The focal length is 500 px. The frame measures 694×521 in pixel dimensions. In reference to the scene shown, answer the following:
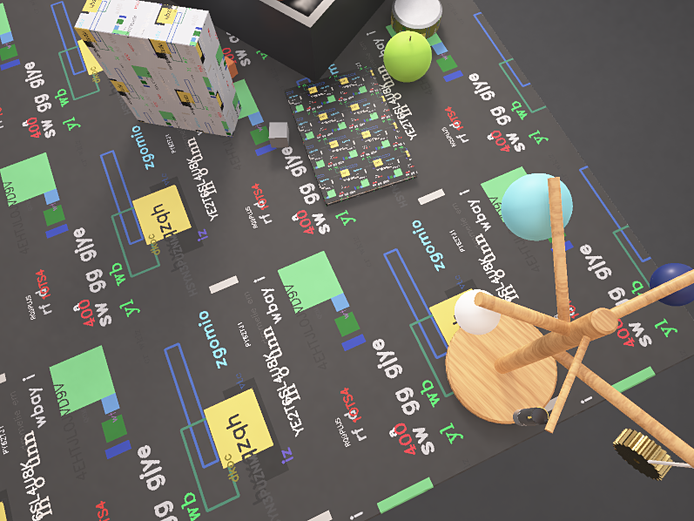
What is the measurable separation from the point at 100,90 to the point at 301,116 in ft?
1.130

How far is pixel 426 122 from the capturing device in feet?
2.639

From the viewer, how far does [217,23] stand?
86.4 centimetres

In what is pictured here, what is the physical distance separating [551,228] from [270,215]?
1.398ft

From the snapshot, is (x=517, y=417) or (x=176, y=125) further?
(x=176, y=125)

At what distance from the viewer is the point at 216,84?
69.5 centimetres

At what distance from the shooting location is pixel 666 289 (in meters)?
0.466

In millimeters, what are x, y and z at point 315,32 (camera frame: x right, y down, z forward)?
(-47, -338, 739)

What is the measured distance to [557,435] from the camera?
130.5cm

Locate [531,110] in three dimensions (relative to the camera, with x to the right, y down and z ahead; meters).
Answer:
(0.300, -0.245, 0.810)

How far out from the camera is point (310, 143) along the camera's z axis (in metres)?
0.783

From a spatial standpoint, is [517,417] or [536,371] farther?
[536,371]

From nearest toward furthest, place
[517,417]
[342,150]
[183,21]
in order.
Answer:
[517,417] → [183,21] → [342,150]

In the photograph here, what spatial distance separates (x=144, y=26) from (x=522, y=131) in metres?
0.568

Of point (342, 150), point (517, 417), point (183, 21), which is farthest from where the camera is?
point (342, 150)

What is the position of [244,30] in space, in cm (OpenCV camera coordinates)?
(-17.1, -38.3, 82.9)

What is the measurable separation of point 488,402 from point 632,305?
241 mm

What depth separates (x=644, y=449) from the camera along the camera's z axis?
513mm

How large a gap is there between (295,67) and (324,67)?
0.158ft

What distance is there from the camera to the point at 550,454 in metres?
1.290

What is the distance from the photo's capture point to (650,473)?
0.527 m

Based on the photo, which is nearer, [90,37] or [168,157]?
[90,37]

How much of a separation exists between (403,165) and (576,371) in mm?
447
